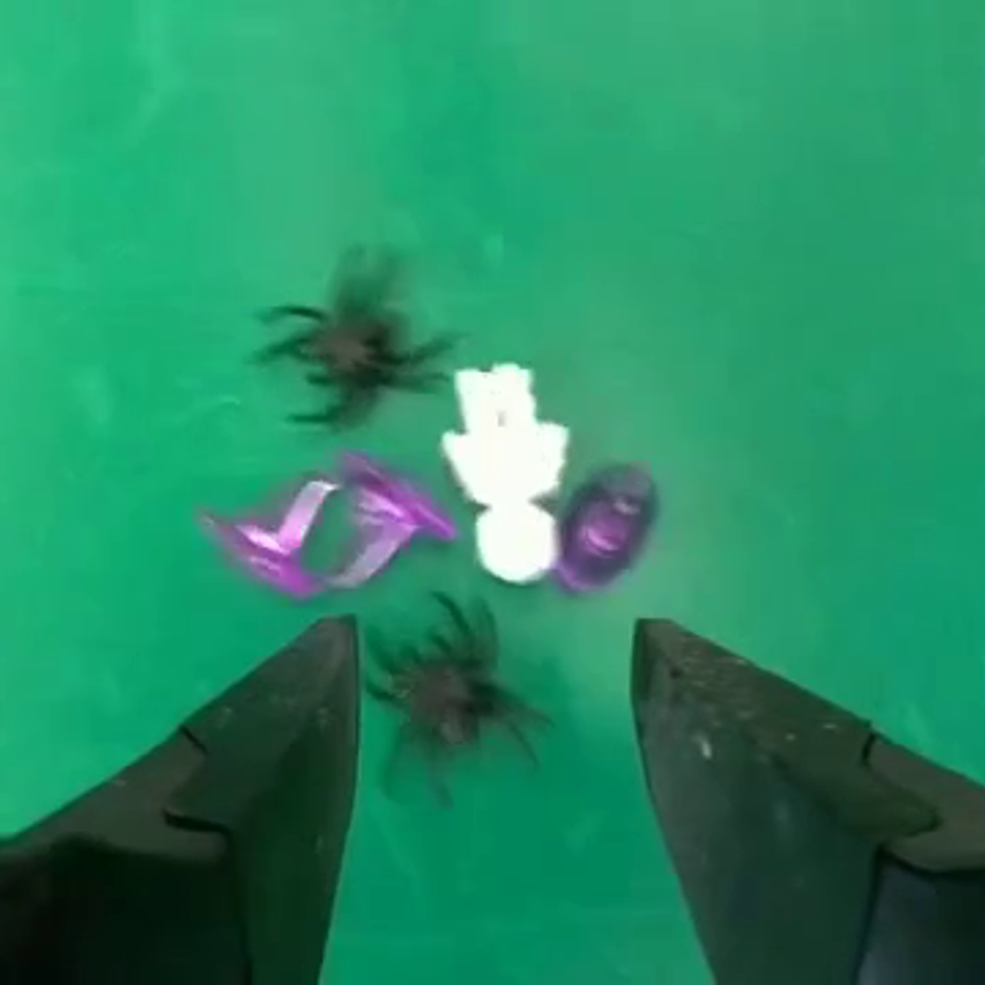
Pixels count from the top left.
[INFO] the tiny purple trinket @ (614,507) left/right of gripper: right
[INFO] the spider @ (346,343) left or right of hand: left
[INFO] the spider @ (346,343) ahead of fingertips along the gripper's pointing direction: 62 millimeters
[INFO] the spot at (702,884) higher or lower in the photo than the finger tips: lower
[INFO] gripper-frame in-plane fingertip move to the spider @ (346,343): left: 23 millimeters, then up: 28 millimeters
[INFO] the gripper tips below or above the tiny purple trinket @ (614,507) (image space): below
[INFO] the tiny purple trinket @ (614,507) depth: 151 millimeters
